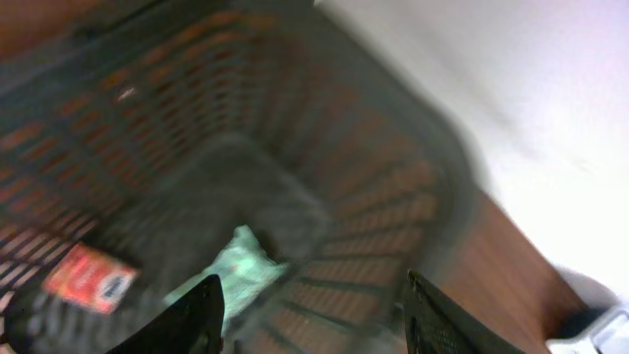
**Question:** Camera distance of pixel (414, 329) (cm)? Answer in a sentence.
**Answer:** The depth is 8.5 centimetres.

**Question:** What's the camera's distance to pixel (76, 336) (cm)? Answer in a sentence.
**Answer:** Pixel (76, 336) sits about 35.5 centimetres away.

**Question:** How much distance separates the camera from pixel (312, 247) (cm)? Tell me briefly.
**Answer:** Around 46.1 centimetres.

